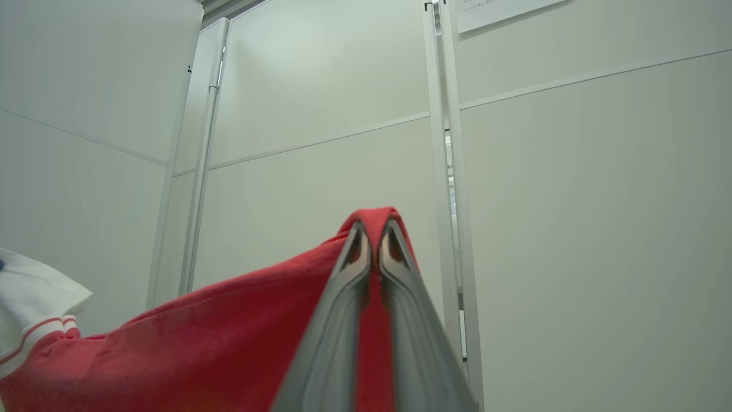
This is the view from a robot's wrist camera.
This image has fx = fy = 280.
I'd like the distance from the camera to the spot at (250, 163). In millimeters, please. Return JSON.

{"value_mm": 1027}

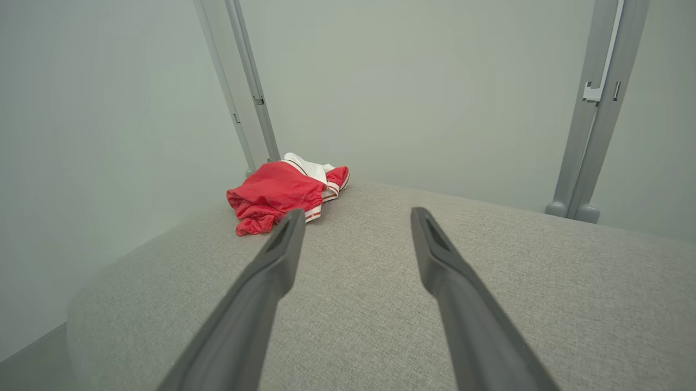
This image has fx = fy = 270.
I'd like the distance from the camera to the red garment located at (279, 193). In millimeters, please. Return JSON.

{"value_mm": 402}

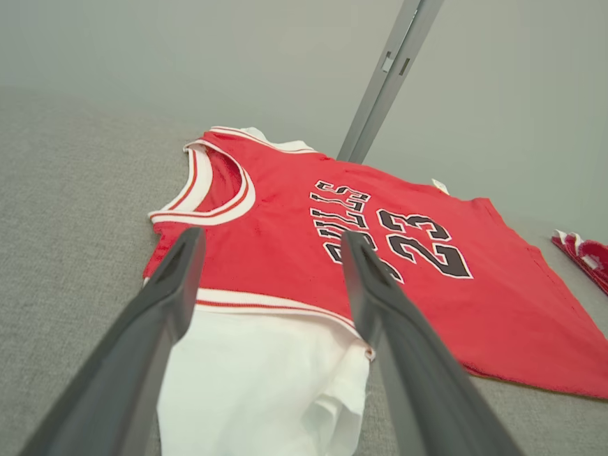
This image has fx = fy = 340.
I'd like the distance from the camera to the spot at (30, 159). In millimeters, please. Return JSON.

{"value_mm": 258}

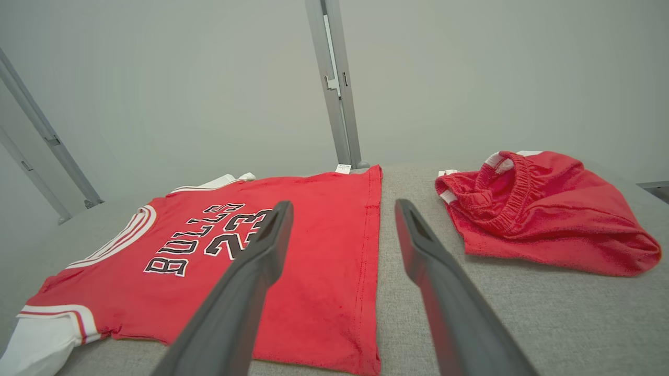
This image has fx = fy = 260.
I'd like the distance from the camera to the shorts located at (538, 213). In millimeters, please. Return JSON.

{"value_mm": 229}

